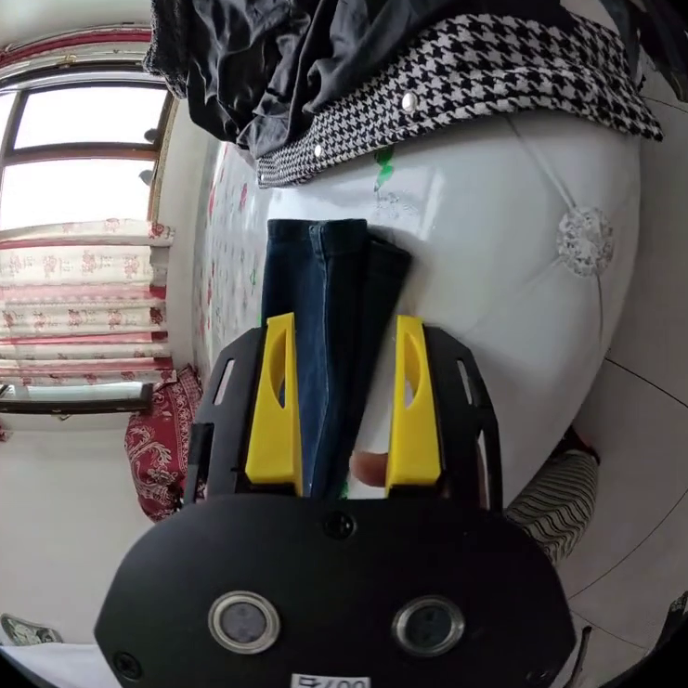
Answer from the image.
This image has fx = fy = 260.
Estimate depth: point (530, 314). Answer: Roughly 14 cm.
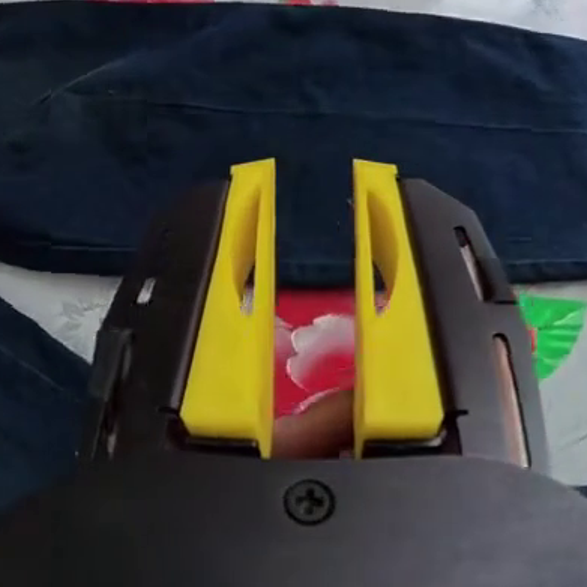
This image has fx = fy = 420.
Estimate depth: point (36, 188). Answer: Roughly 33 cm.
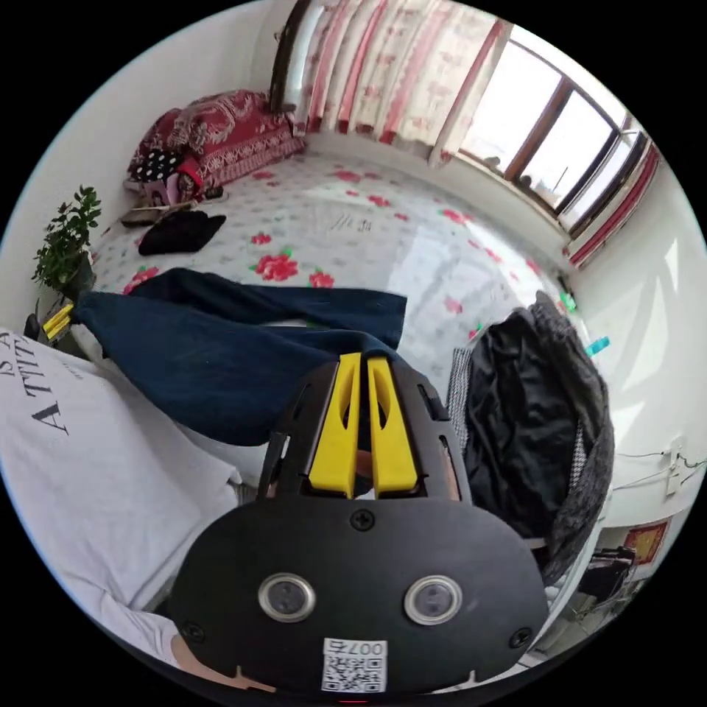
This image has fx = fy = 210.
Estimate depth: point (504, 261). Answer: Roughly 124 cm.
